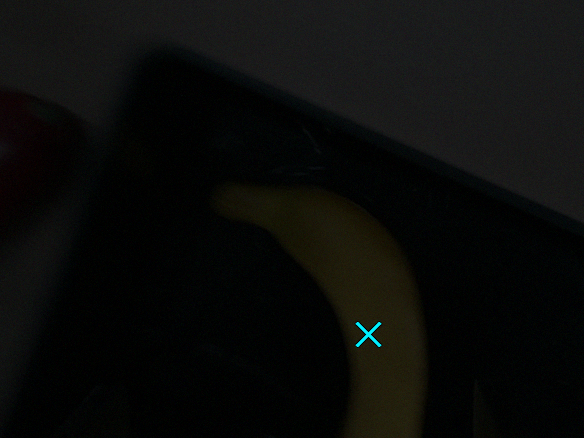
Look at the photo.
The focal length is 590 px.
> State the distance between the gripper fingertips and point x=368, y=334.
around 9.0 cm
